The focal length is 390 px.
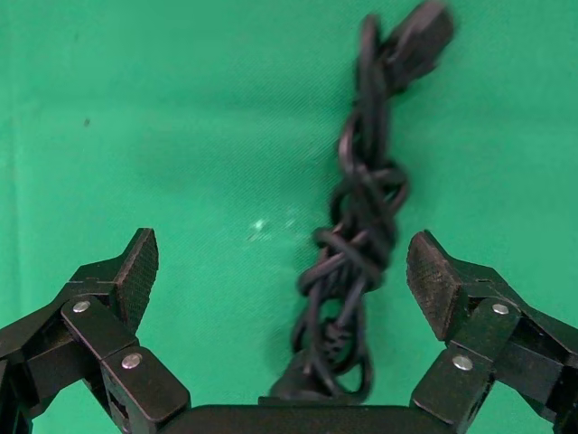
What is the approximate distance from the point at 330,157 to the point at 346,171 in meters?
0.02

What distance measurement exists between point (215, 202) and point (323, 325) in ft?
0.29

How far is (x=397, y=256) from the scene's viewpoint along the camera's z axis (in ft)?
0.71

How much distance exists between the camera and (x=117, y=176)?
21.7 centimetres

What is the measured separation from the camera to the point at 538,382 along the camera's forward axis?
10.7 centimetres

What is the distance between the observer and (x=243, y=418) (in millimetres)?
71

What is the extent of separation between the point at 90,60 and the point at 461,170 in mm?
208

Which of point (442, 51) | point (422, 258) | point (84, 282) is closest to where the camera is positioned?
point (84, 282)

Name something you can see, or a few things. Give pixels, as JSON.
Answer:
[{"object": "power cord", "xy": [358, 239]}]

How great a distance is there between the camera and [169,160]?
0.21m

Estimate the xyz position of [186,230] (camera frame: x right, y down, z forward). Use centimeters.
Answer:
(-5.8, 0.7, 21.9)

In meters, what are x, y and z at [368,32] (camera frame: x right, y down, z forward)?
(0.036, -0.085, 0.185)

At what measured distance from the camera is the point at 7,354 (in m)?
0.09

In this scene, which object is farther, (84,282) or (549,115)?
(549,115)

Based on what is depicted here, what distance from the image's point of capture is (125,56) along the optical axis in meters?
0.21

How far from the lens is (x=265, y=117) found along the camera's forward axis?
20.9cm

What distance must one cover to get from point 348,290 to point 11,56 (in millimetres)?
227

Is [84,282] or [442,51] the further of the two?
[442,51]
